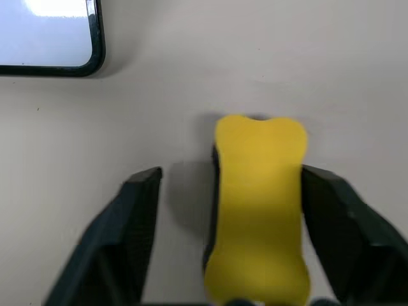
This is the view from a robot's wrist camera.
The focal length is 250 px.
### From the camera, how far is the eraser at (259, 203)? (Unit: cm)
9.1

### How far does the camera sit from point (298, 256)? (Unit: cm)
8.4

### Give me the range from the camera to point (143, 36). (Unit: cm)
12.9

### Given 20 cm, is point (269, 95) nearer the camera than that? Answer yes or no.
Yes

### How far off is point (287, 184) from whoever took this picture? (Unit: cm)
9.6

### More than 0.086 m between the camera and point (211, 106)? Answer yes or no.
Yes

